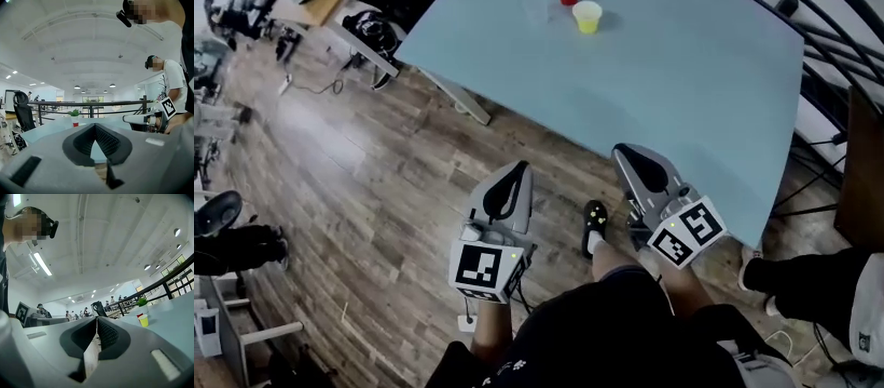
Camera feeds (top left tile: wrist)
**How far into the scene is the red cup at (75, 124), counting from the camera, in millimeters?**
Its depth is about 546 mm.

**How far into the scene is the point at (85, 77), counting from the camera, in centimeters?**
Roughly 545.7 cm.

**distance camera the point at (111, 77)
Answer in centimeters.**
Maybe 553.8 cm.

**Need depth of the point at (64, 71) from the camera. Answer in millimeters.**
Approximately 4094 mm.

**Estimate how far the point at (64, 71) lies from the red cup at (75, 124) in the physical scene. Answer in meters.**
About 4.974 m apart.

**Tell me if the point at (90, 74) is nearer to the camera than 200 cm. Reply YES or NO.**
NO

